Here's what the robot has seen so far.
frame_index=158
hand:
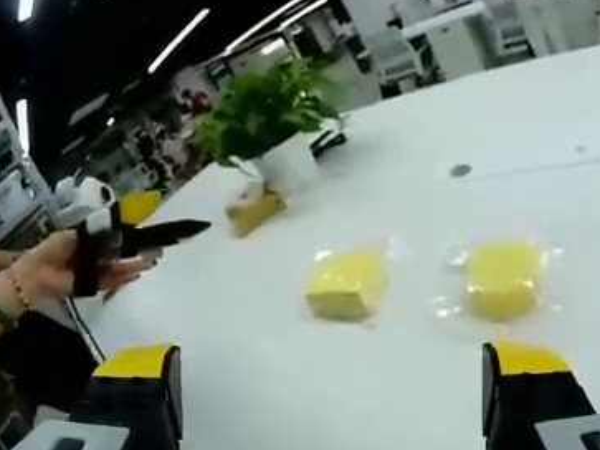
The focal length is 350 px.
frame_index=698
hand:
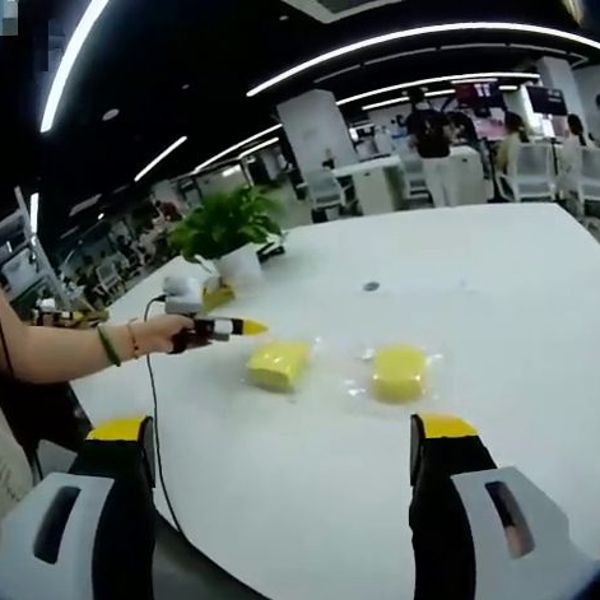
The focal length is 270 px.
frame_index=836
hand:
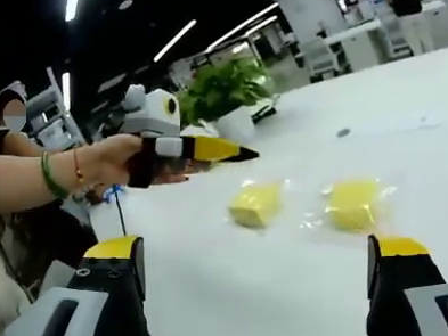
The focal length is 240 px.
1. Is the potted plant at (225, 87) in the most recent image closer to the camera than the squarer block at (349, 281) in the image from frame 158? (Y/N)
N.
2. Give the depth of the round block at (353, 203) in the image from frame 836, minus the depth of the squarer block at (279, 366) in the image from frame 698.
-12.0 cm.
